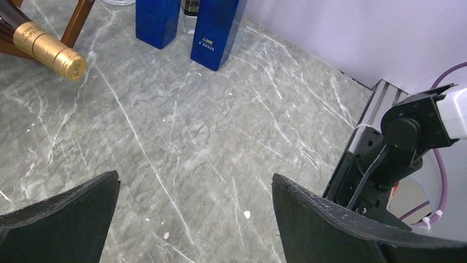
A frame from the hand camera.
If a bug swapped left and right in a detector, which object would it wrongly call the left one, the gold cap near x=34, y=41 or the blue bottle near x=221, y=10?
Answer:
the blue bottle
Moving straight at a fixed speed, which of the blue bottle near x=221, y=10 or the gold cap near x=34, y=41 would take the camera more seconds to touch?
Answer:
the blue bottle
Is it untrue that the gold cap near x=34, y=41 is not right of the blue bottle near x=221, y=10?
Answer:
no
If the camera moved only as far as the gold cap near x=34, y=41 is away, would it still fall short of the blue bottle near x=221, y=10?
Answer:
yes
